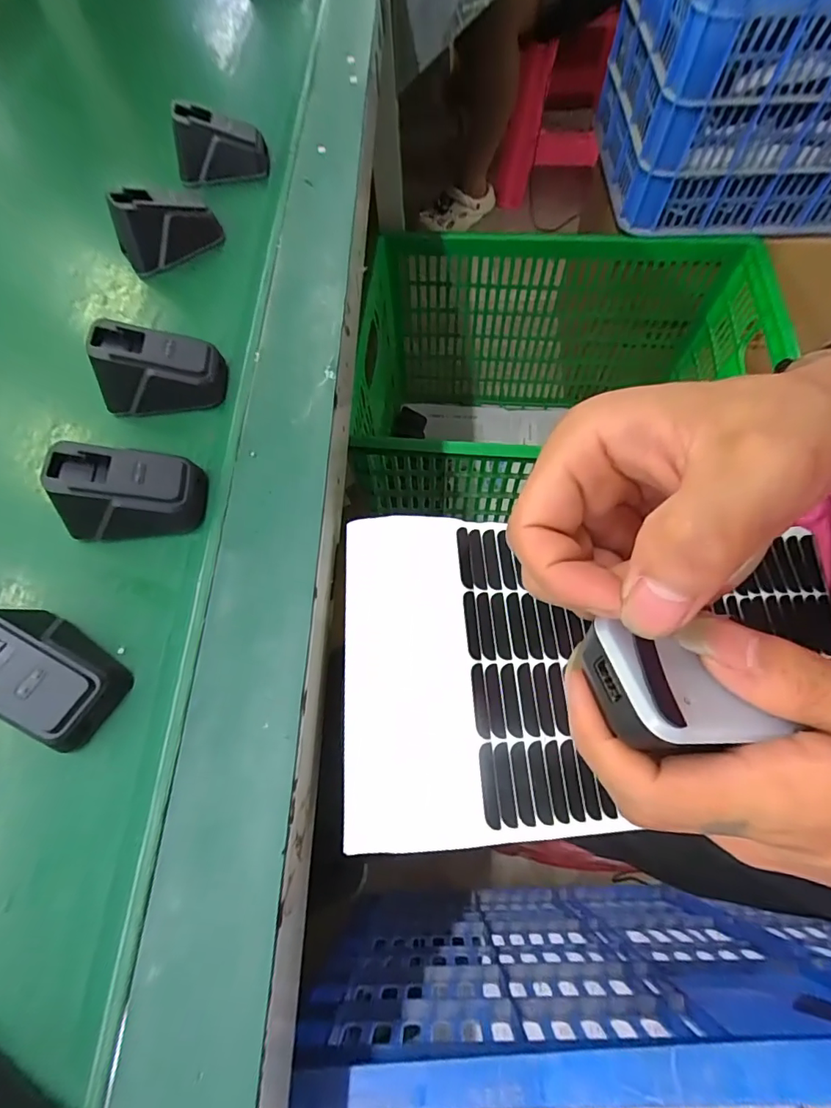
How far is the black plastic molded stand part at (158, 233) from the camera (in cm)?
34.1
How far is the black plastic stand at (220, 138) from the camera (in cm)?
38.0
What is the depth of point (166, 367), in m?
0.265
